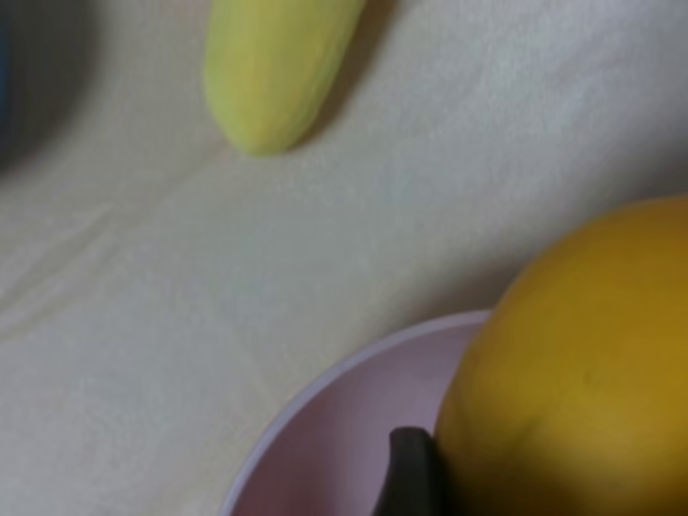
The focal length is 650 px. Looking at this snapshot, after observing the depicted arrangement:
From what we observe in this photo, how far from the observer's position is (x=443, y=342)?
0.173 meters

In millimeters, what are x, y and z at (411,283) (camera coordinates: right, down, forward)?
(22, 7, 229)

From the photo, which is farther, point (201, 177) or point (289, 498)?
point (201, 177)

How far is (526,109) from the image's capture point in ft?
0.750

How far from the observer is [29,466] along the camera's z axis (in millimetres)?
230

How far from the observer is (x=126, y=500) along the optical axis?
0.229 meters

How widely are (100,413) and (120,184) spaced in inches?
3.15

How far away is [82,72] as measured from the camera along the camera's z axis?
0.748 feet

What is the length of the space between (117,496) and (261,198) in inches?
4.54

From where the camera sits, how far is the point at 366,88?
0.228 meters

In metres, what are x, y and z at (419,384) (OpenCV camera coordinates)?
(0.022, 0.038, 0.204)

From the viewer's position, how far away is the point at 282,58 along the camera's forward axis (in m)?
0.191

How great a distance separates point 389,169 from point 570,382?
0.488 feet

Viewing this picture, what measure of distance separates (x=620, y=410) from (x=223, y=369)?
16.6 centimetres

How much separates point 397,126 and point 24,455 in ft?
0.571

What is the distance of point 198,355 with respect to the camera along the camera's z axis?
0.229 m

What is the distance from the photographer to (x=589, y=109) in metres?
0.229

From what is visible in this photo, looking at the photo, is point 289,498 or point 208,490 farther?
point 208,490

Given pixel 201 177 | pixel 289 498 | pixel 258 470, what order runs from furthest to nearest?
1. pixel 201 177
2. pixel 289 498
3. pixel 258 470

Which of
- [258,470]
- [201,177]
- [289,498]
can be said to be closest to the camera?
[258,470]

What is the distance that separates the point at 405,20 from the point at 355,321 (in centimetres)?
10.6

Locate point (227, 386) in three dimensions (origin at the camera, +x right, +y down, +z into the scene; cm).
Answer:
(-4.3, 4.3, 22.9)
